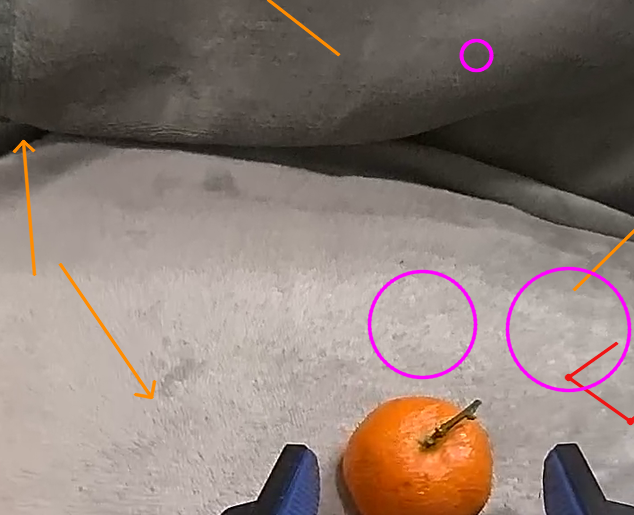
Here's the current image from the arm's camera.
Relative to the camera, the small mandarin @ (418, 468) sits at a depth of 115 millimeters.
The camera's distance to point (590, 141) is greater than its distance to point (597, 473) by 90 millimeters.
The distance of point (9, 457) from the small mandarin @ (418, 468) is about 112 millimeters.
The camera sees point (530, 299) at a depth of 193 millimeters.
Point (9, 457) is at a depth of 130 millimeters.
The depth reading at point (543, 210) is 240 millimeters.
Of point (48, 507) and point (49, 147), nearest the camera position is point (48, 507).
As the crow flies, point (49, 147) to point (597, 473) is 246 millimeters.
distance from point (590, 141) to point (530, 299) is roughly 94 millimeters
